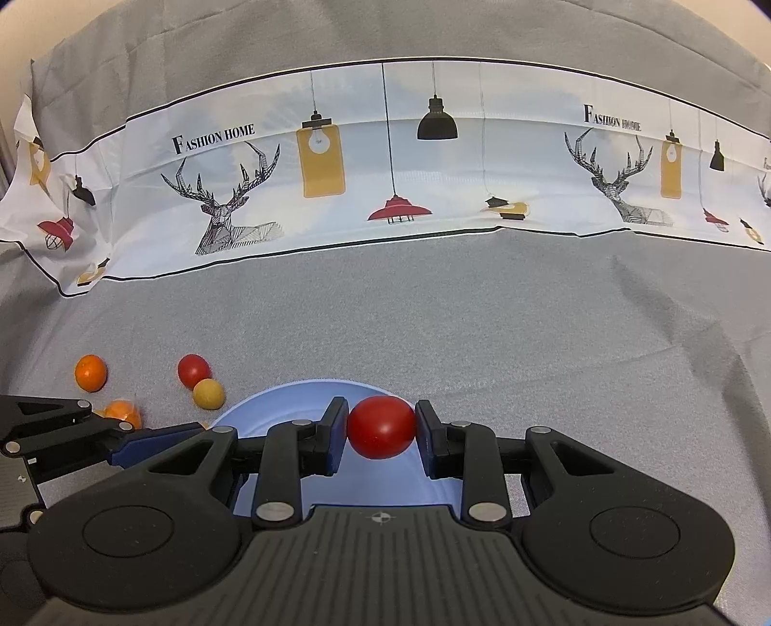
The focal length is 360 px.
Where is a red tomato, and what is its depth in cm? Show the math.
Location: (381, 427)
Edge pixels: (381, 395), (381, 459)
Apparent span = 459 - 395 = 64 px
Actual span ~ 2.6 cm
Depth = focal length * actual span / apparent span = 360 * 2.6 / 64 = 14.6 cm
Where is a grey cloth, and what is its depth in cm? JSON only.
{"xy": [434, 313], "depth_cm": 34.0}
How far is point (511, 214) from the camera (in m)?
0.421
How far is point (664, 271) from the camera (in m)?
0.350
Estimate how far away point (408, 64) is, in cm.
40.8
